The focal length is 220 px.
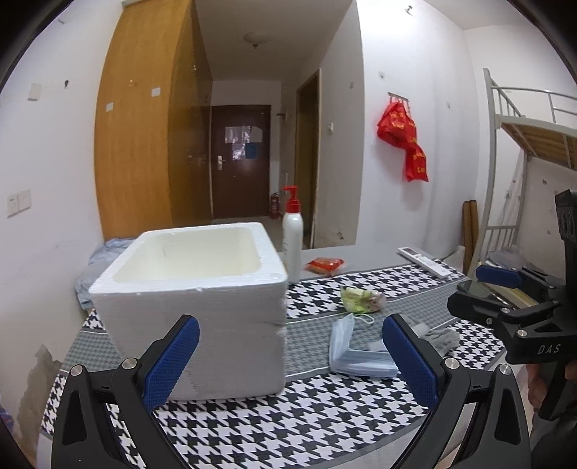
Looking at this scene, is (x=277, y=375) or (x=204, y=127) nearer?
(x=277, y=375)

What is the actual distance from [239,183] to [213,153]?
72.5 cm

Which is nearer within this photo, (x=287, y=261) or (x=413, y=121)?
(x=287, y=261)

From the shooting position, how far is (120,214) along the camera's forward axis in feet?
3.83

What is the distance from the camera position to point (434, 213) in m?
1.67

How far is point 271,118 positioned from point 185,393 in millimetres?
4011

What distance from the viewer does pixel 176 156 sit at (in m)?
1.36

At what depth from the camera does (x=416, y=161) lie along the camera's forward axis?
1341 mm

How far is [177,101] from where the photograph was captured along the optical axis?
1.16 metres

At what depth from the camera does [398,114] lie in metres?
1.18

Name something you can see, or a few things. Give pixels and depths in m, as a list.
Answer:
- foam box [202, 310]: 0.158 m
- face masks [355, 355]: 0.242 m

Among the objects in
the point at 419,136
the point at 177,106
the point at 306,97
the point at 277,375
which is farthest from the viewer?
the point at 306,97

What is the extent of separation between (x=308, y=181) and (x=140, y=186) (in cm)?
212.4

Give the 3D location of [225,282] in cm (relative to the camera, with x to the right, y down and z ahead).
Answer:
(-4.9, 2.3, 16.1)

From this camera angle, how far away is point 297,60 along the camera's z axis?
2237mm

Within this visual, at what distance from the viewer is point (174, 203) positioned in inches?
52.99

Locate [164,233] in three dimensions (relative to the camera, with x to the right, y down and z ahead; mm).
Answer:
(-178, -25, 277)

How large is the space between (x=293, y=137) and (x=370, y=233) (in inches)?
75.79
